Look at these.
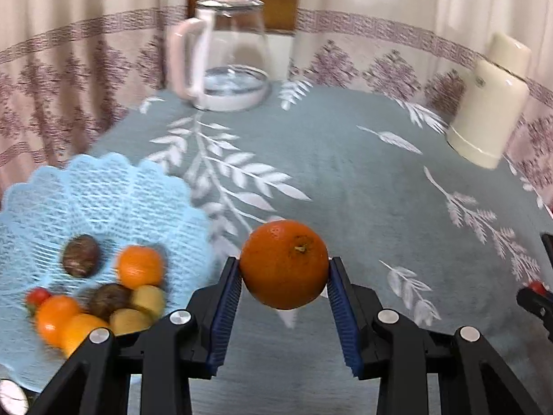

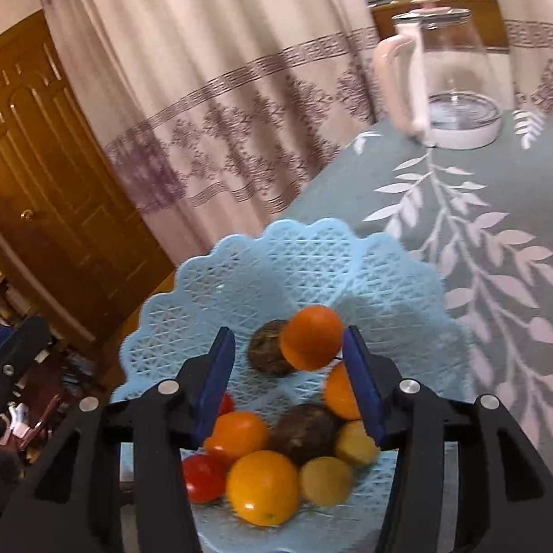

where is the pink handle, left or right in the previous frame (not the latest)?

Left.

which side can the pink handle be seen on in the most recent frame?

Right.

